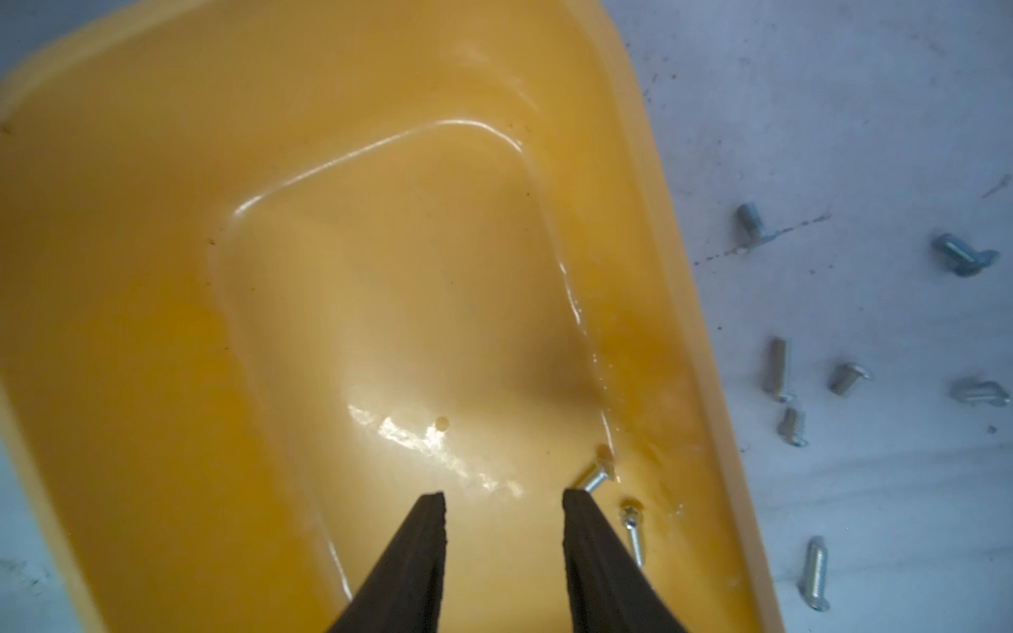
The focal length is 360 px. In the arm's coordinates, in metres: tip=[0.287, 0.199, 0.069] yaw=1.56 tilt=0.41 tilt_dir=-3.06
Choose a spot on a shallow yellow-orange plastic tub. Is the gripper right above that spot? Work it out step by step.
Shallow yellow-orange plastic tub: at (346, 282)
Going straight down, the gripper lands at: (508, 433)
Gap right in the picture: about -0.066 m
Gap up in the picture: about 0.058 m
Picture right, in the arm's axes = (cos(yaw), sin(yaw)) = (cos(1.56), sin(1.56)) = (0.011, 1.000)
Picture up, in the arm's axes = (-sin(yaw), cos(yaw)) = (-1.000, 0.011)
Move = gap right * picture right + gap up * picture up = -0.066 * (0.011, 1.000) + 0.058 * (-1.000, 0.011) = (-0.059, -0.065) m
Target = tip + move = (0.287, 0.199) + (-0.059, -0.065) = (0.228, 0.134) m
Length of the move = sqrt((-0.059)^2 + (-0.065)^2) = 0.088 m
Lined up (within 0.02 m)? 0.088 >= 0.02, so no
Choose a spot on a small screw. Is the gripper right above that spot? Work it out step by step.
Small screw: at (814, 574)
Going straight down, the gripper lands at: (508, 433)
Gap right in the picture: about 0.130 m
Gap up in the picture: about -0.056 m
Picture right, in the arm's axes = (cos(yaw), sin(yaw)) = (cos(1.56), sin(1.56)) = (0.011, 1.000)
Picture up, in the arm's axes = (-sin(yaw), cos(yaw)) = (-1.000, 0.011)
Move = gap right * picture right + gap up * picture up = 0.130 * (0.011, 1.000) + (-0.056) * (-1.000, 0.011) = (0.057, 0.129) m
Target = tip + move = (0.287, 0.199) + (0.057, 0.129) = (0.344, 0.328) m
Length of the move = sqrt(0.057^2 + 0.129^2) = 0.141 m
Lined up (within 0.02 m)? 0.141 >= 0.02, so no
